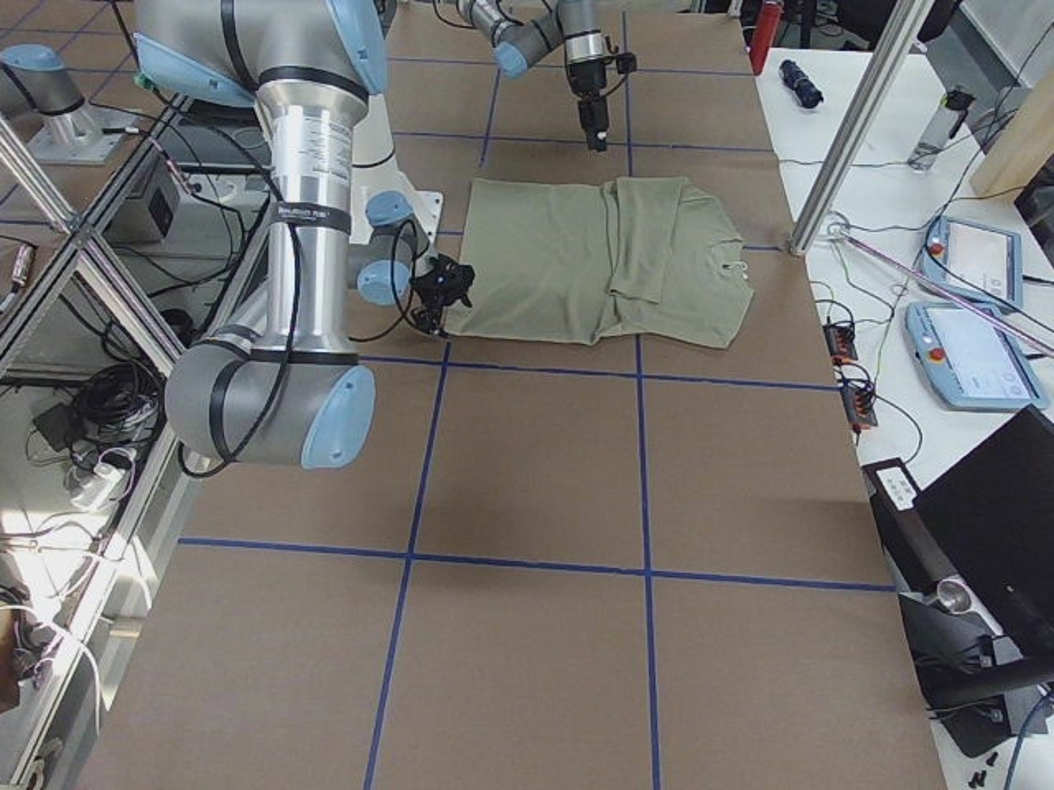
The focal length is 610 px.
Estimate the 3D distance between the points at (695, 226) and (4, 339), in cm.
160.4
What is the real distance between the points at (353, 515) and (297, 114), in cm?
66.6
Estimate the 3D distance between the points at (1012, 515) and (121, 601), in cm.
213.7
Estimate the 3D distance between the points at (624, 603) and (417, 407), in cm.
52.8
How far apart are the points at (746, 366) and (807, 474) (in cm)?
25.6
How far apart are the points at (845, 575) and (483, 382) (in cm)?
72.5
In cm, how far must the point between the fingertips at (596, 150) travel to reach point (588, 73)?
15.5
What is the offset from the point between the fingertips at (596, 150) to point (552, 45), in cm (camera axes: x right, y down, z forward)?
-9.8, -20.6, -4.1
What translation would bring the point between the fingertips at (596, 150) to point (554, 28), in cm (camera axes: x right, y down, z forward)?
-9.6, -23.0, -5.8
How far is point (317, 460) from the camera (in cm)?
65.8
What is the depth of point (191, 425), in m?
0.646
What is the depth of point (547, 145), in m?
1.696
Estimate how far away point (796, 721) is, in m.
0.880
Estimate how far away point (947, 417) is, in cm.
129.9
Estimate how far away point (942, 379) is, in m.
1.324
